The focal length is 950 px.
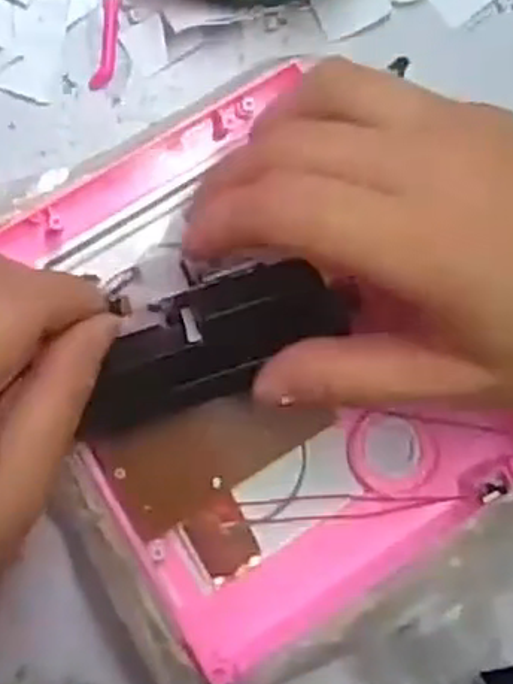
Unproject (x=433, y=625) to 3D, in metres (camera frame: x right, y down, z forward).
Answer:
(0.057, 0.091, 0.345)

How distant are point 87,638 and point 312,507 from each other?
96 millimetres

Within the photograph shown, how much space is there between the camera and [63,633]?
360mm

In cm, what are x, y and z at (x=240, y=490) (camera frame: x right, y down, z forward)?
(-0.6, 4.9, 33.6)

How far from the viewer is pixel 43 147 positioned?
1.146 ft

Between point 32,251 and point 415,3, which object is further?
point 415,3

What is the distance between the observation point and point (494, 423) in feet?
1.122

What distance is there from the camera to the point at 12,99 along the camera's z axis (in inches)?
13.64

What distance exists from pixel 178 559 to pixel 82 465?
46 mm

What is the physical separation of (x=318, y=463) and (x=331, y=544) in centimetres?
2.7

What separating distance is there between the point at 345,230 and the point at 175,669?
0.538ft

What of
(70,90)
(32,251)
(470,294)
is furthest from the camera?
(70,90)

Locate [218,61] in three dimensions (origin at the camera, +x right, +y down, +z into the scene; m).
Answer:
(-0.014, -0.109, 0.361)

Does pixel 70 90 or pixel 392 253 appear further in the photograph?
pixel 70 90

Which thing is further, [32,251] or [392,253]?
[32,251]

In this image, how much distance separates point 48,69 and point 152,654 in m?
0.207

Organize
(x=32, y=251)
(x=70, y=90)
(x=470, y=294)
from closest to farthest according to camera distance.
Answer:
(x=470, y=294), (x=32, y=251), (x=70, y=90)

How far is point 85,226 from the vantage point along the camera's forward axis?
326 millimetres

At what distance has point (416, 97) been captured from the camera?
0.850 ft

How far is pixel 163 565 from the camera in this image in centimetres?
33.0

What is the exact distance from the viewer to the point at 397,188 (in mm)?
246

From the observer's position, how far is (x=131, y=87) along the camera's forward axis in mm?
355

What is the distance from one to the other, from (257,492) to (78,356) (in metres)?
0.095
